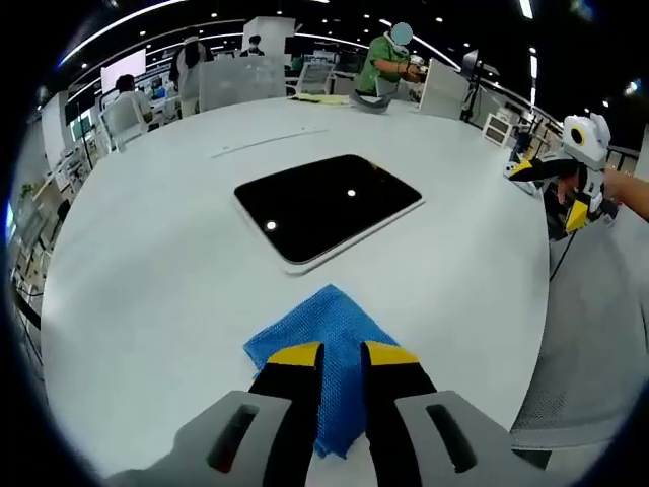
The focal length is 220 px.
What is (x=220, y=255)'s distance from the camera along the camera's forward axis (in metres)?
0.192

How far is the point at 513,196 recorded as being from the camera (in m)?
0.418

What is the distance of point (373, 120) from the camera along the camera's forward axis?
61.8 cm

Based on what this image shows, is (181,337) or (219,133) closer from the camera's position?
(181,337)

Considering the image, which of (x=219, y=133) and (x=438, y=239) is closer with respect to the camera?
(x=438, y=239)

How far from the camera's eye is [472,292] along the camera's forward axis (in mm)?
197

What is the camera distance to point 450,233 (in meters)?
0.257

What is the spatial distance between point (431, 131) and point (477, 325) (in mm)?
763

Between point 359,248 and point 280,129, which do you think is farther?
point 280,129

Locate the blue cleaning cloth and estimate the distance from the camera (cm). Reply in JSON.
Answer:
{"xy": [342, 352], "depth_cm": 13.2}

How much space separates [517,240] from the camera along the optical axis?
280 mm

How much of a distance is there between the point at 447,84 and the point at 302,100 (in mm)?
909

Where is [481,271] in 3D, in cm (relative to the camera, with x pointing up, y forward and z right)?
(-2.7, 21.9, 17.8)

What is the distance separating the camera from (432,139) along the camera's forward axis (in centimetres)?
57.9

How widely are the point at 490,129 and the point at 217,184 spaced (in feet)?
4.920

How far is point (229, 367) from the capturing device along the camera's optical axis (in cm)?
12.6

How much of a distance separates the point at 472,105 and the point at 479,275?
210.6cm

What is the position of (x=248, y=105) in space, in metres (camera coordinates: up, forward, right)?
(0.602, 0.694, -0.365)
